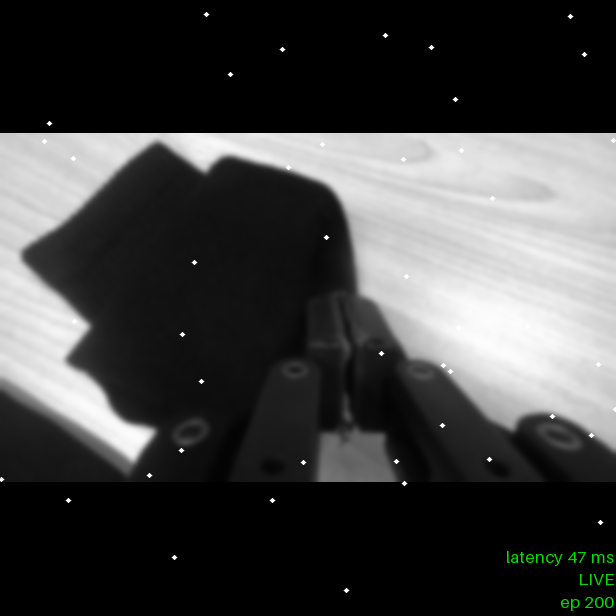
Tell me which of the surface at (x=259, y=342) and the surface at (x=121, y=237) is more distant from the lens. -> the surface at (x=121, y=237)
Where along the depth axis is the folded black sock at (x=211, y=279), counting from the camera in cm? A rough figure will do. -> roughly 9 centimetres
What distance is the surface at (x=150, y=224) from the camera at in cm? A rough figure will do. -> roughly 12 centimetres
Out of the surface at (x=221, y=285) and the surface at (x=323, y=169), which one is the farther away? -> the surface at (x=323, y=169)
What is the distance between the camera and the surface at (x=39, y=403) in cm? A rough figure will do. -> roughly 11 centimetres
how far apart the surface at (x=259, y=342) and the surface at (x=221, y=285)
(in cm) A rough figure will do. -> roughly 2 centimetres
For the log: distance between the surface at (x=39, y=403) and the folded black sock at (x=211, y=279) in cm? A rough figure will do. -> roughly 8 centimetres
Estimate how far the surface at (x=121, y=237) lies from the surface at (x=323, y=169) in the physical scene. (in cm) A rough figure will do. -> roughly 9 centimetres
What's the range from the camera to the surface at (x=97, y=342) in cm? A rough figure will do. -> roughly 9 centimetres
